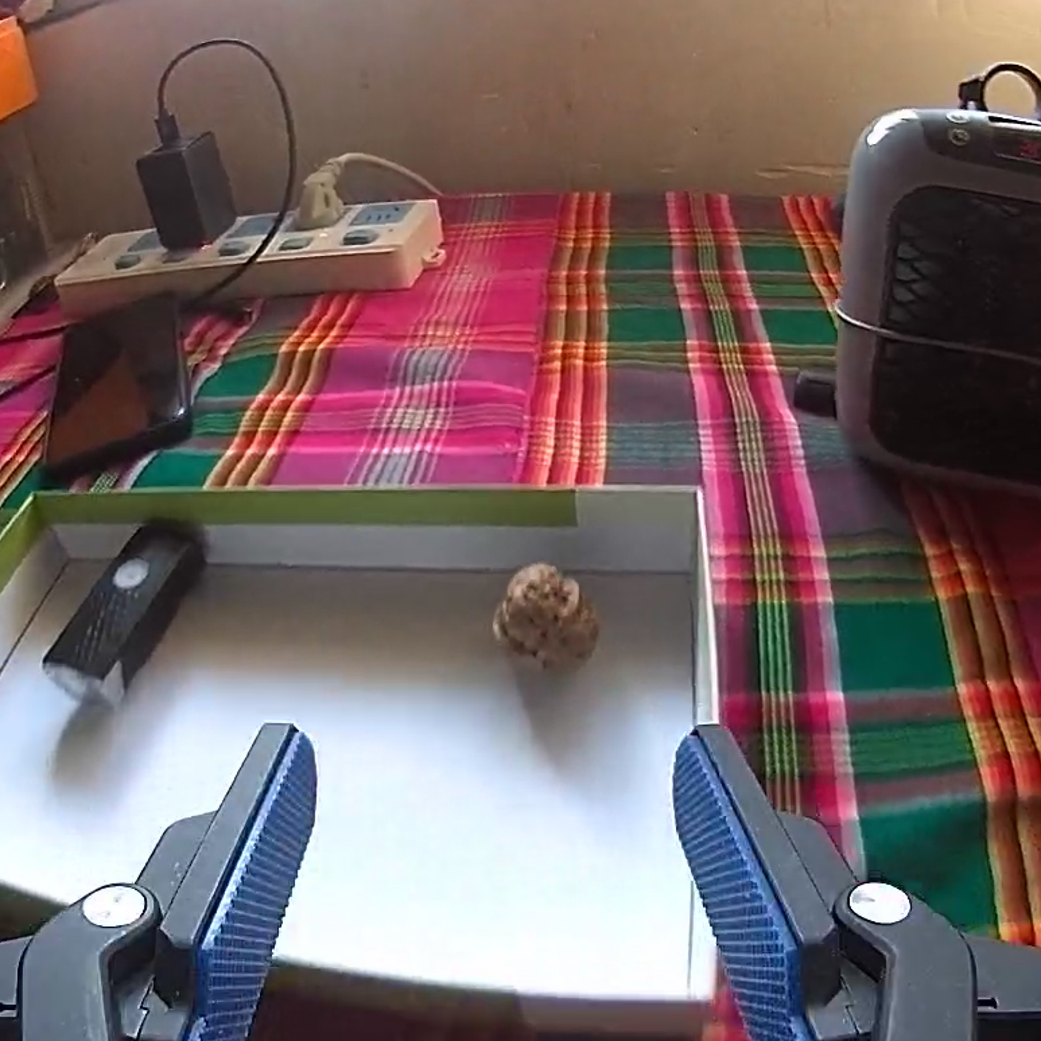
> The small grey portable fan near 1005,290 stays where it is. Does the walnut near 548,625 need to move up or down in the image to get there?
up
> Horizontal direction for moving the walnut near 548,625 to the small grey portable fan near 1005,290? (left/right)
right
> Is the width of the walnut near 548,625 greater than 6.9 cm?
no
